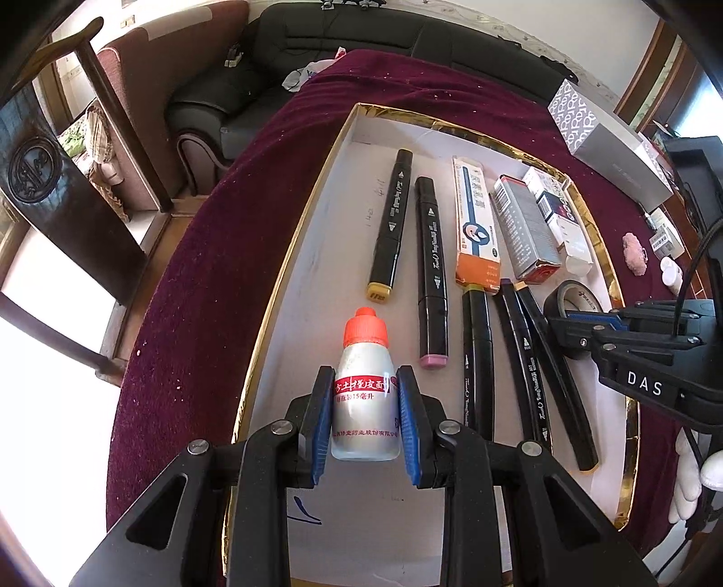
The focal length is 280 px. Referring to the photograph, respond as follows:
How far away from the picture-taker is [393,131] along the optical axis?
0.679 feet

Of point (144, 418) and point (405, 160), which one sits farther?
point (405, 160)

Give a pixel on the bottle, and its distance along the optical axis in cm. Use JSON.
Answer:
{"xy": [365, 398], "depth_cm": 10.0}

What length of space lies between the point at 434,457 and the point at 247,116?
114.9cm

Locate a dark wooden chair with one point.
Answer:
(54,180)

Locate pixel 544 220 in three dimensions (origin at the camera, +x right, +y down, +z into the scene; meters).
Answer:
(0.141, -0.067, 0.174)

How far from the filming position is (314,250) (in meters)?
0.156

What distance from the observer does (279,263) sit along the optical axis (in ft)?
0.497

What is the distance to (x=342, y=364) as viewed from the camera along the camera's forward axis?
11.3 cm

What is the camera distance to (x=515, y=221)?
0.178 m

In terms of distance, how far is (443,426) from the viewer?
78 mm

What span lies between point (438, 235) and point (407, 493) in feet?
0.483

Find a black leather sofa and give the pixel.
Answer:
[316, 49]

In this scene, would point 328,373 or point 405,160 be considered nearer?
point 328,373

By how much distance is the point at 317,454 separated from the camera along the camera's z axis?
0.237ft

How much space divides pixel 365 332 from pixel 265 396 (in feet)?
0.180

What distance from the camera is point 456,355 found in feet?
0.475

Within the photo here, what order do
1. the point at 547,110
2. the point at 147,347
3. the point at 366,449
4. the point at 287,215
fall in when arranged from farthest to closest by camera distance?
the point at 547,110 → the point at 287,215 → the point at 147,347 → the point at 366,449

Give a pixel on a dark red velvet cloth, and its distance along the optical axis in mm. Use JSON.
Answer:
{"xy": [217, 252], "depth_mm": 148}

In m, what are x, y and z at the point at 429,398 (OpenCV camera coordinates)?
(0.024, 0.033, 0.095)

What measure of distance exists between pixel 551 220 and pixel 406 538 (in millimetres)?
233

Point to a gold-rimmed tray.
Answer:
[348,131]
